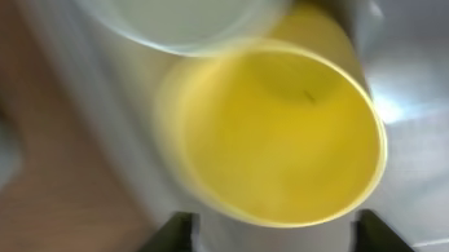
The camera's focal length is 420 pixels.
Q: Are my fingertips within 4 cm of the yellow cup at pixel [271, 128]? (yes/no)
A: no
